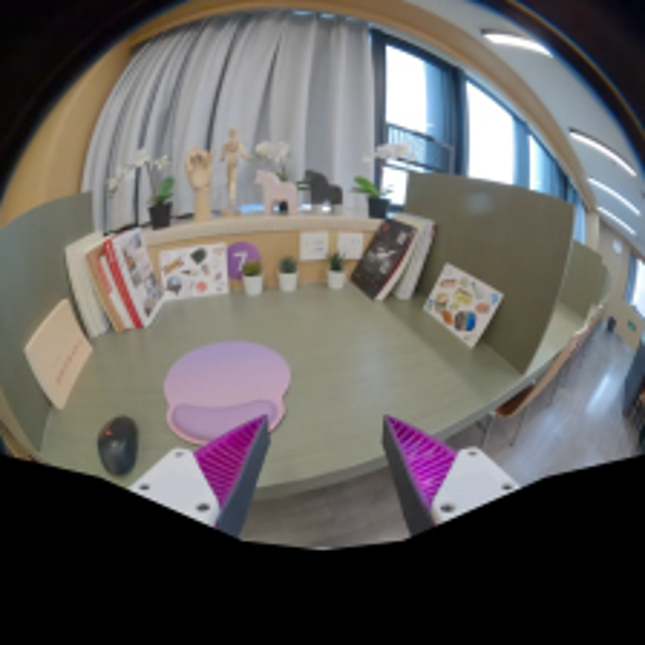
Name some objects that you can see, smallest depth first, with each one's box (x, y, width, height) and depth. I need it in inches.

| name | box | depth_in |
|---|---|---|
| purple mouse pad | [164, 343, 127, 100] | 15.0 |
| book | [109, 227, 55, 101] | 20.6 |
| book | [423, 262, 81, 86] | 22.4 |
| wooden mannequin figure | [184, 150, 29, 72] | 22.8 |
| white orchid plant | [351, 144, 64, 55] | 25.3 |
| book | [392, 213, 43, 86] | 25.8 |
| book | [158, 242, 72, 57] | 25.8 |
| wooden mannequin figure | [222, 127, 29, 89] | 26.4 |
| purple round sign | [227, 242, 35, 37] | 27.4 |
| small potted plant | [242, 262, 20, 35] | 27.7 |
| white orchid plant | [256, 141, 52, 49] | 27.7 |
| small potted plant | [279, 256, 18, 35] | 28.2 |
| pink horse figurine | [256, 170, 41, 46] | 28.2 |
| book | [351, 219, 64, 80] | 28.6 |
| small potted plant | [328, 253, 18, 35] | 29.6 |

